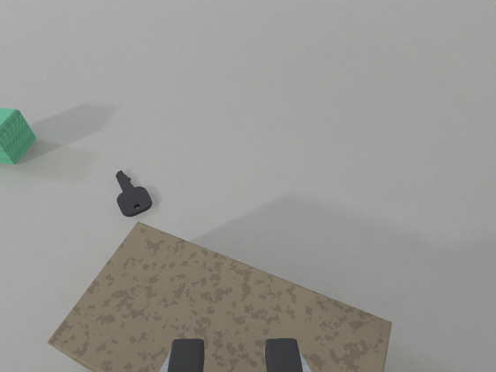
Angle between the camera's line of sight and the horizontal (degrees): 50
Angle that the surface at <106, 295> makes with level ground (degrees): 0
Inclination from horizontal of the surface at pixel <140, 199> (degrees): 1
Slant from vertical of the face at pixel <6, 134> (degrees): 0
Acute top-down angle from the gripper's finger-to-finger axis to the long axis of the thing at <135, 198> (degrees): 61
